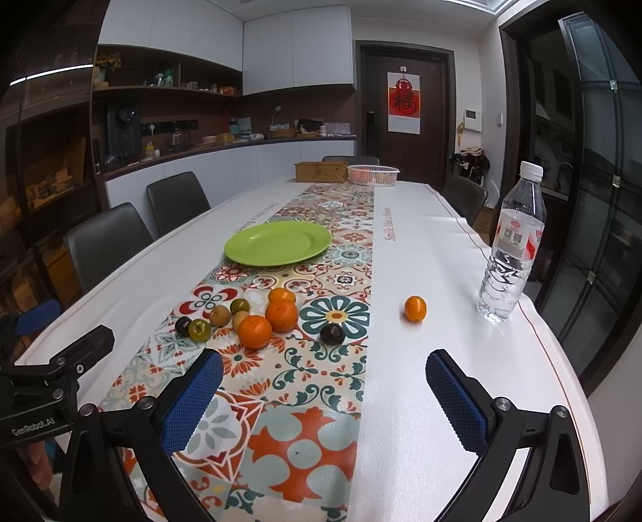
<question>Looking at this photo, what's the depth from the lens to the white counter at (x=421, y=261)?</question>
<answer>17.4 in</answer>
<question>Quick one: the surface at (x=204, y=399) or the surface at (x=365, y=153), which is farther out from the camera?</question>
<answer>the surface at (x=365, y=153)</answer>
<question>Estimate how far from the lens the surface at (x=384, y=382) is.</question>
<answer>9.0 in</answer>
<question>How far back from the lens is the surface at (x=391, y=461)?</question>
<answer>6.1 in</answer>
